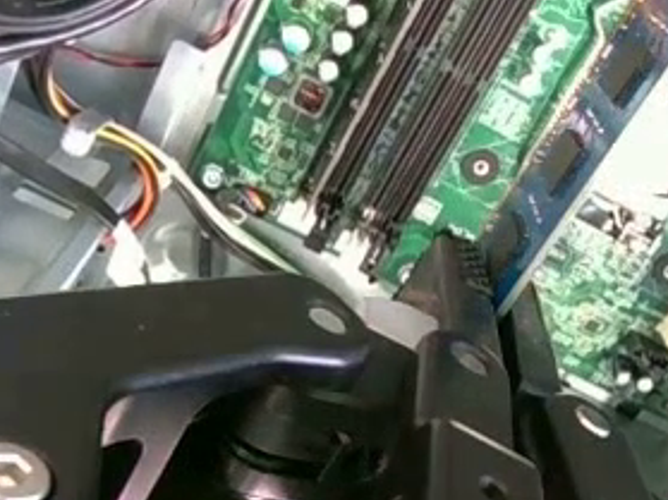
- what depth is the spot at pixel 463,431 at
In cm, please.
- 10.2 centimetres
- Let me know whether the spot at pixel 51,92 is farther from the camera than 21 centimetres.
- Yes
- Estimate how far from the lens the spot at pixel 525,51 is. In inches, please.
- 11.4 inches
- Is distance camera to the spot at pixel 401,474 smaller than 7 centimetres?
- No
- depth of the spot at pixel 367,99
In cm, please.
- 29.0 centimetres
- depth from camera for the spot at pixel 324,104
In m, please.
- 0.291 metres
